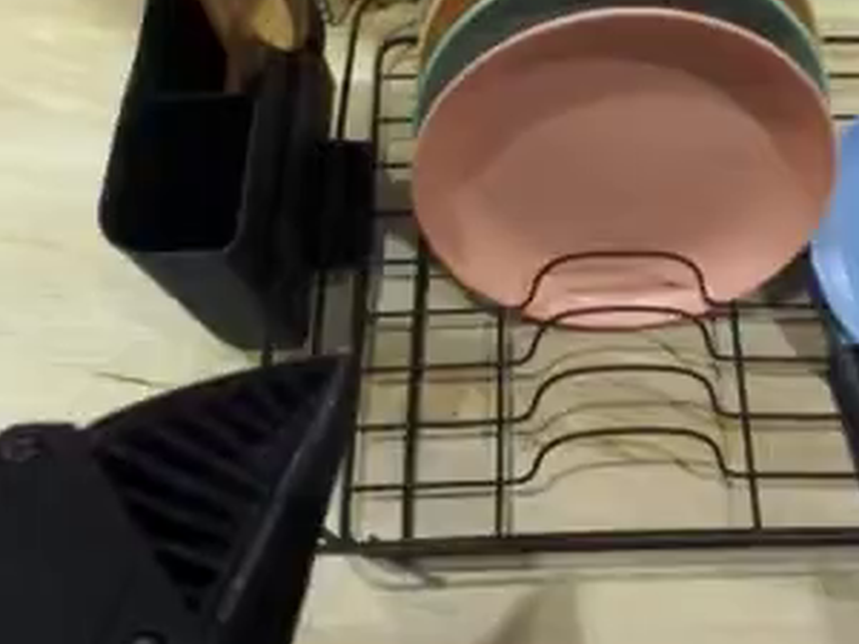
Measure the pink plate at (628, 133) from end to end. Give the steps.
Actual size ≈ 17.2 cm
Opposite edges: (413, 167), (831, 167)
Apparent size = 831 - 413 = 418 px
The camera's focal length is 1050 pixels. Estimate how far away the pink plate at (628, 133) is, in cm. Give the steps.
Distance = focal length · actual size / apparent size = 1050 · 17.2 / 418 = 43.2 cm
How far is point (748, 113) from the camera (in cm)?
42.8
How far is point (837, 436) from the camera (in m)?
0.478
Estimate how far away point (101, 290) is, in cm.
50.1
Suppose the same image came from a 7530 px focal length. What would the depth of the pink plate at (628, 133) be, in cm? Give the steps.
Distance = focal length · actual size / apparent size = 7530 · 17.2 / 418 = 309.8 cm
